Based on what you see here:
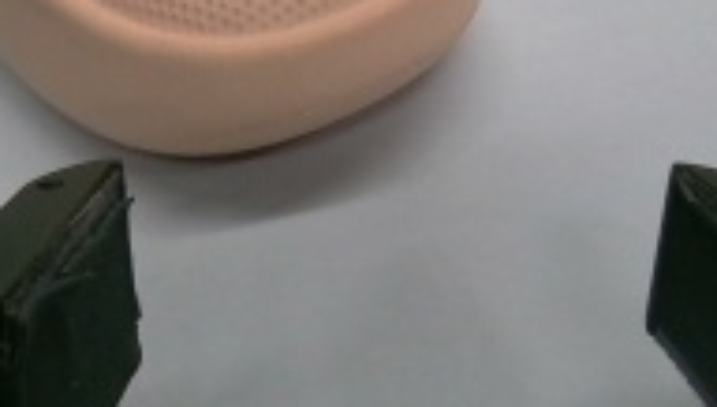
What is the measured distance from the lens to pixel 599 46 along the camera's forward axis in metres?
0.171

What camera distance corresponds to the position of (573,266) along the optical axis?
13.6 centimetres

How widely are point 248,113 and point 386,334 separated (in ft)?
0.137

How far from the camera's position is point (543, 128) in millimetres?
156

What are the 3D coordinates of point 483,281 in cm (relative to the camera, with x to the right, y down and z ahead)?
(2.1, 1.3, 13.4)

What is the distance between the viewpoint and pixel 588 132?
0.156 m

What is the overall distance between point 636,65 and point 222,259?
9.5cm

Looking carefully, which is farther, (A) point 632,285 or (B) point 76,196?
(A) point 632,285

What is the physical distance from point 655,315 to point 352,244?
0.050m

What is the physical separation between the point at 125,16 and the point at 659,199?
3.85 inches

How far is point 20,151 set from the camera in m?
0.150

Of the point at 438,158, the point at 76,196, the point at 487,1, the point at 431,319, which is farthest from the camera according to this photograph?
the point at 487,1

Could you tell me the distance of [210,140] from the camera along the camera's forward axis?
0.134 m

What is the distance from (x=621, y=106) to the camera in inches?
6.33

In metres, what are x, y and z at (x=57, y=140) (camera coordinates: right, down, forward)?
(-0.057, -0.012, 0.152)

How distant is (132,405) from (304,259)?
0.036 m

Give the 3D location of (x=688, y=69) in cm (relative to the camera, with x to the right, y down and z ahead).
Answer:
(6.8, -2.8, 16.8)

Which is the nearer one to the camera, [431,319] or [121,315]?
[121,315]

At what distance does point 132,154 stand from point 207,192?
1.7 centimetres

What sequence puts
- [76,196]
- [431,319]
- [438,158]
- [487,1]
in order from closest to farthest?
1. [76,196]
2. [431,319]
3. [438,158]
4. [487,1]

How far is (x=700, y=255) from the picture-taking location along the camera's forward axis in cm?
9.5

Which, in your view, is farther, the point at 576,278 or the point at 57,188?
the point at 576,278

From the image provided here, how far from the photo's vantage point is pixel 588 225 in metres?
0.142
